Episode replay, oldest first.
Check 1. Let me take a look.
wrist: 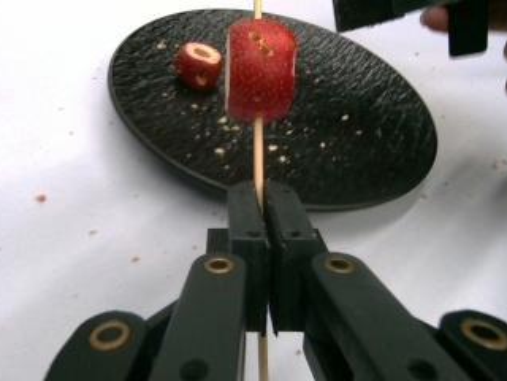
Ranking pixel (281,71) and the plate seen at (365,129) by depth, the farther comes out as the plate seen at (365,129).
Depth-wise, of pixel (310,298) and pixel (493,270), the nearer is pixel (310,298).
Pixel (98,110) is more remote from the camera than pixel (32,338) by eighty-six millimetres.
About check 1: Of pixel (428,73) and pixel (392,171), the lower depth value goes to pixel (392,171).
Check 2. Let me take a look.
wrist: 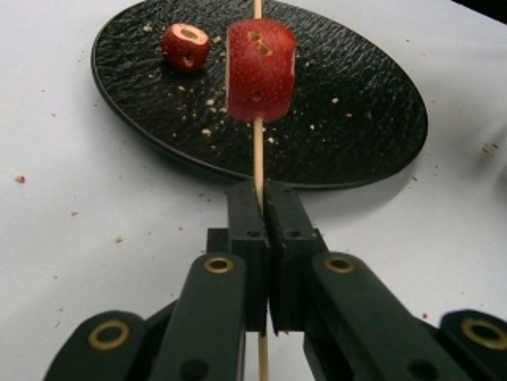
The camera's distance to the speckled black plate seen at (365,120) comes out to two hundred twenty millimetres.
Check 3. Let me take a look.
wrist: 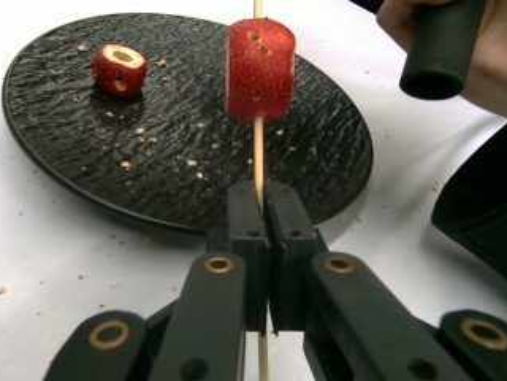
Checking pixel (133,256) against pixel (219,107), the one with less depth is pixel (133,256).
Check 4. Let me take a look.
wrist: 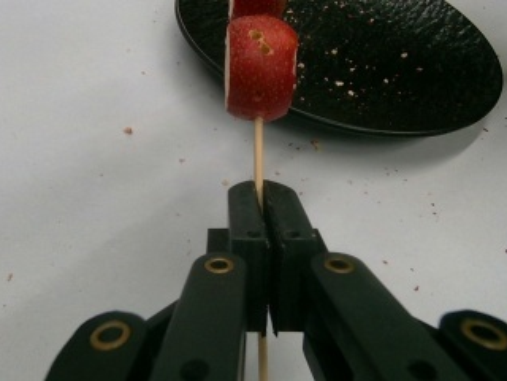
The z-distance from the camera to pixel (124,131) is one hundred sixty-eight millimetres.
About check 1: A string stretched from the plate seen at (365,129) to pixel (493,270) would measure one hundred five millimetres.
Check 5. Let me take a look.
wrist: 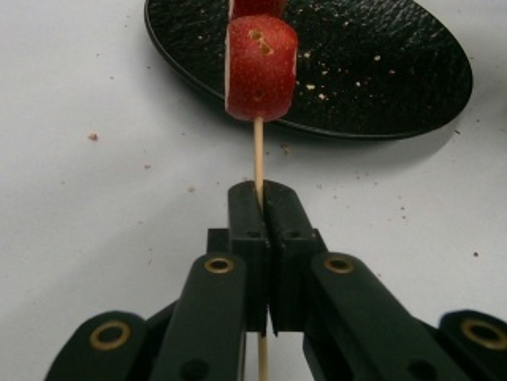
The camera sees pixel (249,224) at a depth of eighty-two millimetres.
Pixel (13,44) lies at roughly one hundred ninety-two millimetres from the camera.
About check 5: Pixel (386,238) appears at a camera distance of one hundred sixty-three millimetres.
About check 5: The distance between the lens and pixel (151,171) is one hundred fifty-eight millimetres.
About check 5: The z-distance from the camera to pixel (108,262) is one hundred twenty-nine millimetres.
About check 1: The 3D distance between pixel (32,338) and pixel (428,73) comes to three hundred sixty-two millimetres.
